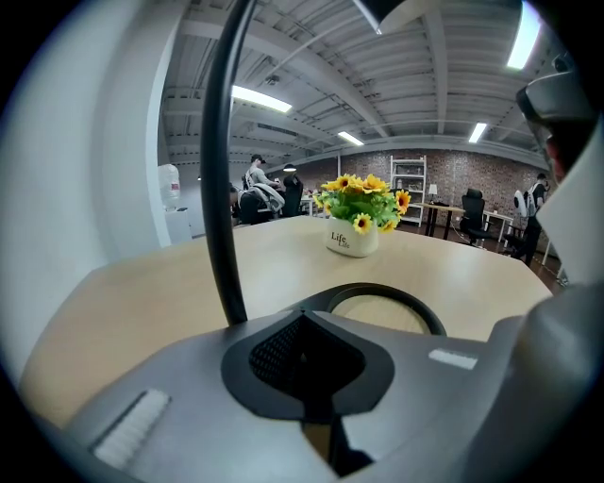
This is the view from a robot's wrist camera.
What's the distance from my viewpoint to pixel (394, 133)?
about 331 cm

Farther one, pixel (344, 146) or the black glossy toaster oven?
can't see any black glossy toaster oven

what is distance of pixel (184, 256) to the camera
about 31 cm

Find the white pot and give the pixel.
(351, 242)

